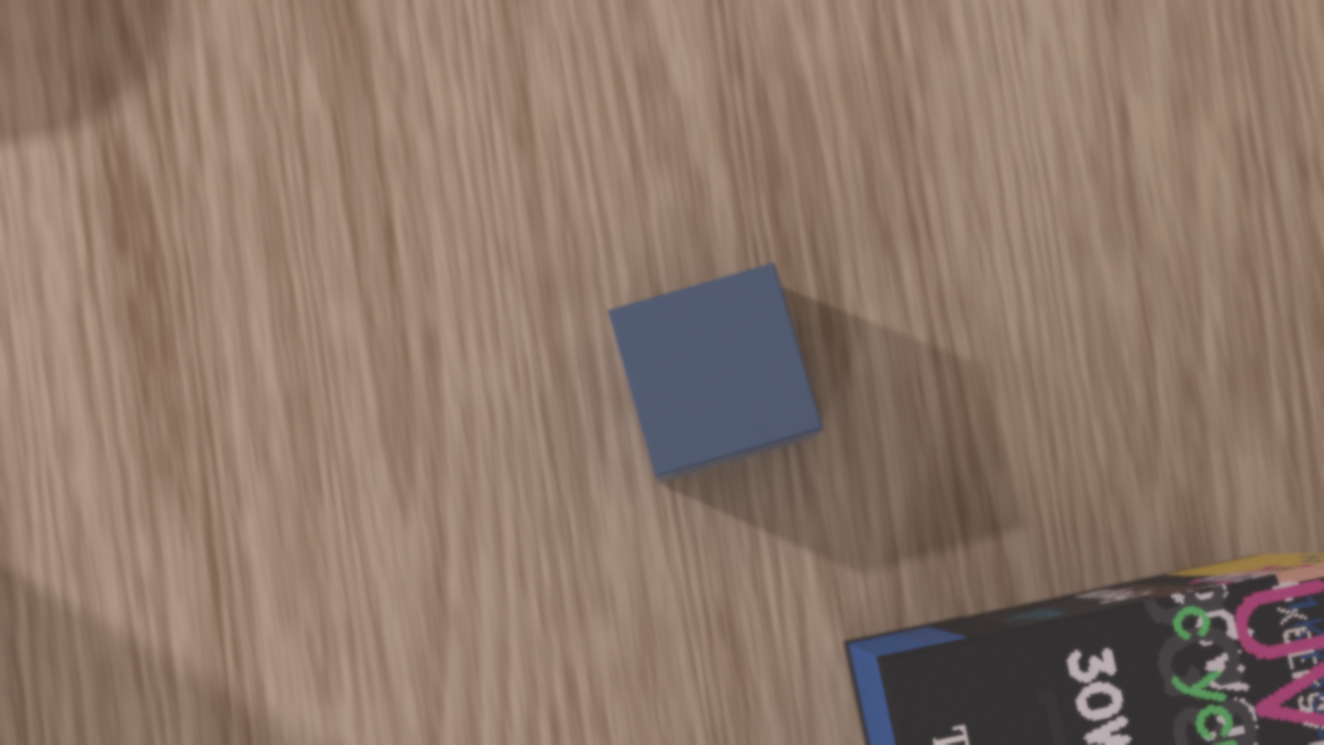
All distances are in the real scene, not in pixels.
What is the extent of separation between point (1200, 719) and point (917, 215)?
111 mm

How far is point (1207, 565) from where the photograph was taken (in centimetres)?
39.3

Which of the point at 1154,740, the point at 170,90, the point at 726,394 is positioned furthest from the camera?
the point at 170,90

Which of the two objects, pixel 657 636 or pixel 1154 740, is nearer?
pixel 1154 740

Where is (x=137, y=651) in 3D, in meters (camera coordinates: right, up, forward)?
(-0.084, -0.045, 0.400)

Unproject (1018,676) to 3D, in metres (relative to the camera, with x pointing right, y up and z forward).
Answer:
(0.046, -0.039, 0.323)

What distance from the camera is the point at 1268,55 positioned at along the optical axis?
0.41 metres

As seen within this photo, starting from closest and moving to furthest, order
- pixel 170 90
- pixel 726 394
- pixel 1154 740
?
pixel 1154 740 → pixel 726 394 → pixel 170 90

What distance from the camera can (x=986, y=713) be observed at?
32.2cm

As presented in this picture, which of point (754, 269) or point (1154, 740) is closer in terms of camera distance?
point (1154, 740)

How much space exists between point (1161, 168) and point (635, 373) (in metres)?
0.10

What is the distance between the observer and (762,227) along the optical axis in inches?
15.89

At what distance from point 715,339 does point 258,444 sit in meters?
0.08

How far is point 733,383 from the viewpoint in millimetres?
375

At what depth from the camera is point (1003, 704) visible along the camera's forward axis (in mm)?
323

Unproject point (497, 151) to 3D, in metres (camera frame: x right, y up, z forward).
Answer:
(-0.027, 0.036, 0.405)

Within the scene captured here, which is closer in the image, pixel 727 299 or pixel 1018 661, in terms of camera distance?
pixel 1018 661

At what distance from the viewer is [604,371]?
0.40 meters

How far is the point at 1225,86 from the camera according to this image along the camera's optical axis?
0.41 meters

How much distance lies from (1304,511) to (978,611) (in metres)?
0.06

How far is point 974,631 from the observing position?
1.111 feet
